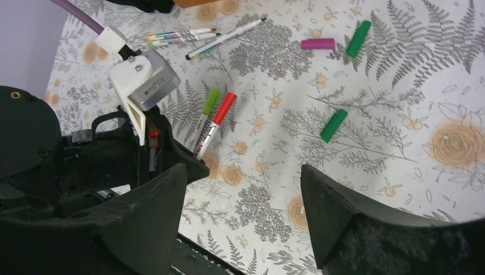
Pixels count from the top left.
Which direction, right or left, is a sideways-moving arm going if it passes over the magenta cap at <324, 43> before the red cap at <229, 98>?
Left

Someone meant to say 'the left one' of the green cap at <356, 43> and the red cap at <229, 98>, as the camera sees them, but said 'the right one' by mistake. Which did they intend, the green cap at <356, 43> or the red cap at <229, 98>?
The red cap

If you faced the camera, which of your ears, left or right, would be farther from the magenta cap at <324, 43>?
Right

Tapping the green cap at <356, 43> on its left edge sends it which way, toward the centre or away from the centre of the image?
Away from the centre

